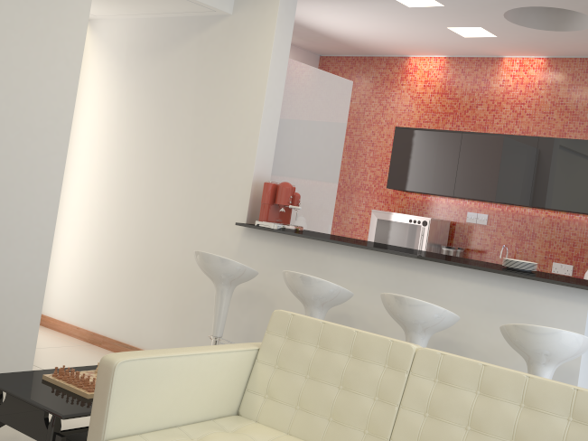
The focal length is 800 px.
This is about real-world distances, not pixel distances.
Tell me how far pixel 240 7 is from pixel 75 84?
1469 mm

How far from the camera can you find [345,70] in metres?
9.28

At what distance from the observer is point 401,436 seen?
313 centimetres

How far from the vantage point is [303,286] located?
186 inches

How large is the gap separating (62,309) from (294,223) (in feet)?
7.32

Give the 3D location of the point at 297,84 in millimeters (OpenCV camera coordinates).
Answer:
(29, -1079, 6310)

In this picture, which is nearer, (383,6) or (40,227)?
(40,227)

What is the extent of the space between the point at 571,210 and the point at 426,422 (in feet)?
14.8

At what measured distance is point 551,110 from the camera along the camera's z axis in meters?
7.61

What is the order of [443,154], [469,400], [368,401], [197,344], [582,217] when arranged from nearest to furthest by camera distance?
[469,400], [368,401], [197,344], [582,217], [443,154]

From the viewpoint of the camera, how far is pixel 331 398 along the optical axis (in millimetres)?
3385

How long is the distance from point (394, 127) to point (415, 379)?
586 cm

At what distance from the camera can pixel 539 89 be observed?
25.3 ft

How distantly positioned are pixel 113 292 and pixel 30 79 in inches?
88.3

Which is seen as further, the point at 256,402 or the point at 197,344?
the point at 197,344

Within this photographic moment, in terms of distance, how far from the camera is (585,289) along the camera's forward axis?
4.10m

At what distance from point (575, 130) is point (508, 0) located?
1965 millimetres

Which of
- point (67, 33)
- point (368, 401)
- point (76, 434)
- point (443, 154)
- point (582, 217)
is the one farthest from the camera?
point (443, 154)

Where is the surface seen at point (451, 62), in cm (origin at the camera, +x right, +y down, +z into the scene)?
(168, -168, 837)

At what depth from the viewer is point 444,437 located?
303 cm

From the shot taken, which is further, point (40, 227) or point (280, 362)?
point (40, 227)

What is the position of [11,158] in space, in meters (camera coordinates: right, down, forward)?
(-1.72, -0.38, 5.00)

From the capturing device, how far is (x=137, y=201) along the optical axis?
6.62 metres
